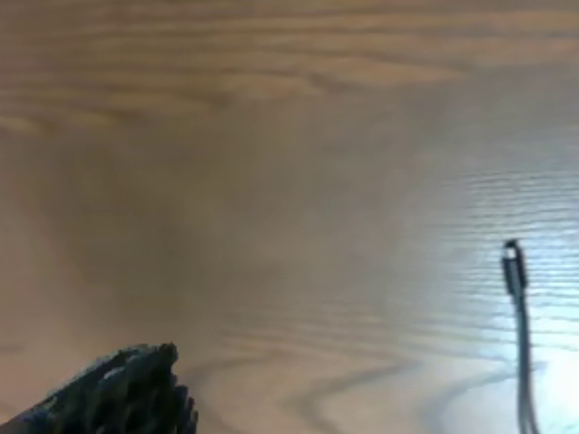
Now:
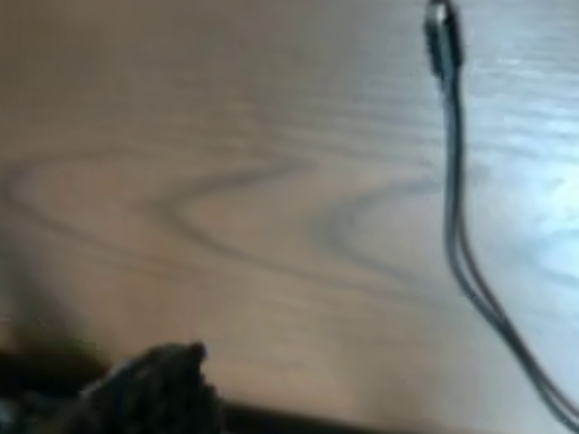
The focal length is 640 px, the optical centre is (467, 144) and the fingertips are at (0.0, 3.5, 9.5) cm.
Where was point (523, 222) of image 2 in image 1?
[575, 403]
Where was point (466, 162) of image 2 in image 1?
[531, 356]
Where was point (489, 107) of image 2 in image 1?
[546, 315]
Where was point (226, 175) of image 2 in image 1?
[355, 373]
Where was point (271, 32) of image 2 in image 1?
[398, 267]
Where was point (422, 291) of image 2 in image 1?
out of view
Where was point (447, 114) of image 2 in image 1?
[517, 320]
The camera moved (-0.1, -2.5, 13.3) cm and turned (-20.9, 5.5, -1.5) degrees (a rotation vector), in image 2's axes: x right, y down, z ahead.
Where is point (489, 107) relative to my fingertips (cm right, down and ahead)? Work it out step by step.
Same point in image 1: (546, 315)
Lens distortion: small
Corrected for the turn = (546, 315) rotated by (20.9, -5.5, 1.5) degrees = (481, 78)
Shift in y = 78 - 107 = -29 px
Pixels from centre = 78 - 144 = -66 px
Depth = (focal length * move down - pixels from centre * move ahead) / shift = (640 * (-2.5) - (-66) * 13.3) / (-29) = (-1600 - (-877.8)) / (-29) = -722.2 / (-29) = 24.9 cm
Right of the camera = (x - centre x) * depth / focal length = (489 - 467) * 24.9 / 640 = 0.9 cm
Down from the camera = (y - centre y) * depth / focal length = (107 - 144) * 24.9 / 640 = -1.4 cm
From the fingertips = (right, down, depth) - fingertips = (0.9, -1.4, 24.9) - (0.0, 3.5, 9.5) = (0.9, -4.9, 15.4) cm
Would closing now pinch that exact spot? no
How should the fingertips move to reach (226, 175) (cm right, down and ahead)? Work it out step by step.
Same point in image 1: (355, 373)
Lens distortion: small
Corrected for the turn = (355, 373) rotated by (20.9, -5.5, 1.5) degrees = (296, 129)
Shift in x = 296 - 226 = 70 px
Pixels from centre = 296 - 467 = -171 px
Depth = (focal length * move right - pixels from centre * move ahead) / shift = (640 * (-0.1) - (-171) * 13.3) / 70 = (-64 - (-2274.3)) / 70 = 2210.3 / 70 = 31.6 cm
Right of the camera = (x - centre x) * depth / focal length = (226 - 467) * 31.6 / 640 = -11.9 cm
Down from the camera = (y - centre y) * depth / focal length = (175 - 144) * 31.6 / 640 = 1.5 cm
From the fingertips = (right, down, depth) - fingertips = (-11.9, 1.5, 31.6) - (0.0, 3.5, 9.5) = (-11.9, -2.0, 22.1) cm
Would closing now pinch that exact spot? no
